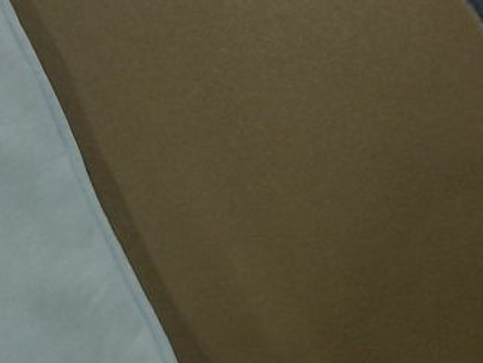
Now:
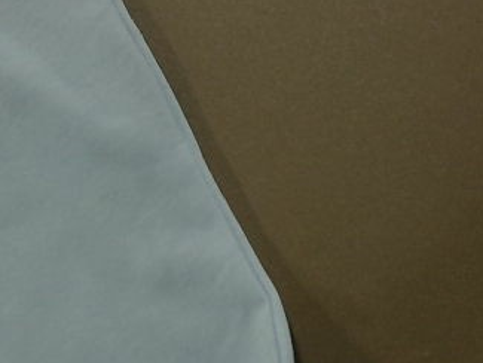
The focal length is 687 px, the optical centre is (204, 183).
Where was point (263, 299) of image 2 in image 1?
[141, 323]
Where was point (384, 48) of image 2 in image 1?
[272, 59]
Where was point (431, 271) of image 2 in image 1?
[311, 295]
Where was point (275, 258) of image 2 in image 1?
[155, 278]
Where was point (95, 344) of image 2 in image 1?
out of view
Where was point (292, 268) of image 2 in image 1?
[171, 289]
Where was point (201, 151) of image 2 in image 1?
[85, 164]
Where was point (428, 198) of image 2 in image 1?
[311, 218]
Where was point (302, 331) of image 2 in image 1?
[178, 356]
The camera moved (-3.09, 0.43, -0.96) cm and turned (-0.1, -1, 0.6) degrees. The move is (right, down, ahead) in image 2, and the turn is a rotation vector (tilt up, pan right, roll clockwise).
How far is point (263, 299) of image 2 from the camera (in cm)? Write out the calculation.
In image 1: (141, 323)
Lens distortion: small
Without the rotation = (141, 323) rotated by (0.1, 1, -0.6) degrees = (155, 322)
Shift in x = 155 − 263 = -108 px
Pixels from centre = 155 − 204 = -49 px
Depth = (focal length × move right − pixels from centre × move ahead) ÷ shift = (687 × (-3.09) − (-49) × (-0.96)) ÷ (-108) = (-2122.83 − 47.04) ÷ (-108) = -2169.87 ÷ (-108) = 20.1 cm
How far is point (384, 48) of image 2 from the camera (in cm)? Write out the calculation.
In image 1: (272, 59)
Lens distortion: small
Without the rotation = (272, 59) rotated by (0.1, 1, -0.6) degrees = (283, 57)
Shift in x = 283 − 384 = -101 px
Pixels from centre = 283 − 204 = 79 px
Depth = (focal length × move right − pixels from centre × move ahead) ÷ shift = (687 × (-3.09) − 79 × (-0.96)) ÷ (-101) = (-2122.83 − (-75.84)) ÷ (-101) = -2046.99 ÷ (-101) = 20.3 cm
